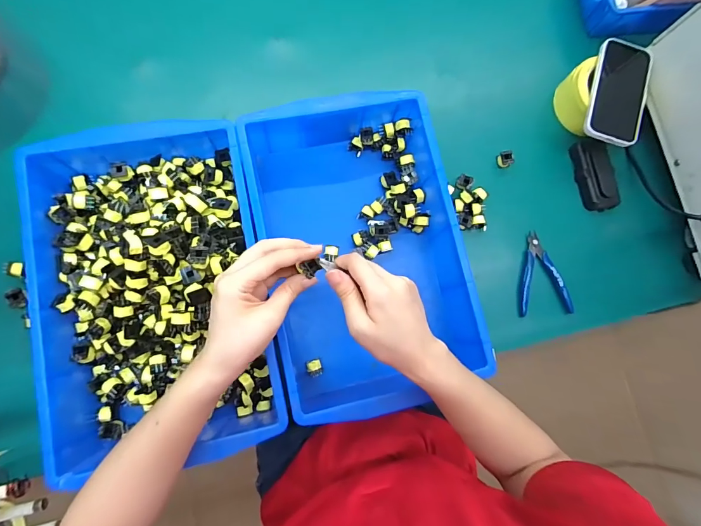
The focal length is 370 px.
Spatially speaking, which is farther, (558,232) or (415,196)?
(558,232)

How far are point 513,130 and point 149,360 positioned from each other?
0.57 meters

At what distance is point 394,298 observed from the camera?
0.32m

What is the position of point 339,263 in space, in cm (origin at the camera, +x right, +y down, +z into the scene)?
(-1.0, 0.0, 34.7)

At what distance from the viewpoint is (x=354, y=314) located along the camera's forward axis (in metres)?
0.33

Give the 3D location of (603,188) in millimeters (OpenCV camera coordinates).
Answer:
(360, -106, 521)

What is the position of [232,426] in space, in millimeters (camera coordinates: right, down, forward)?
(-139, 194, 434)

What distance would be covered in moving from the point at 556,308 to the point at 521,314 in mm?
52

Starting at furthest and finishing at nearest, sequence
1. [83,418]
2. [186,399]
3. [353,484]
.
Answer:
1. [83,418]
2. [353,484]
3. [186,399]

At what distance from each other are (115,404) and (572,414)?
2.02m

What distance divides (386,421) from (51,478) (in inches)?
14.82

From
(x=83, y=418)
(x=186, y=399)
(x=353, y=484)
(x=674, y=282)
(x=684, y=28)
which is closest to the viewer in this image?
(x=186, y=399)

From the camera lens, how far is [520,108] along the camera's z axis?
545 millimetres

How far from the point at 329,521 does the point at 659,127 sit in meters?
0.66

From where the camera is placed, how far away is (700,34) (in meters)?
0.45

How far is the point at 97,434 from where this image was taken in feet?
1.36

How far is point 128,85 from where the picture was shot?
22.57 inches

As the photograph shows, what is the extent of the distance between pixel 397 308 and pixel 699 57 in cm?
51.2

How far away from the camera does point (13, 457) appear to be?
48.2 cm

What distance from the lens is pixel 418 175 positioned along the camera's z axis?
494mm

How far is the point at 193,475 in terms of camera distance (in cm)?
107.0

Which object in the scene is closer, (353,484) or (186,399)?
(186,399)
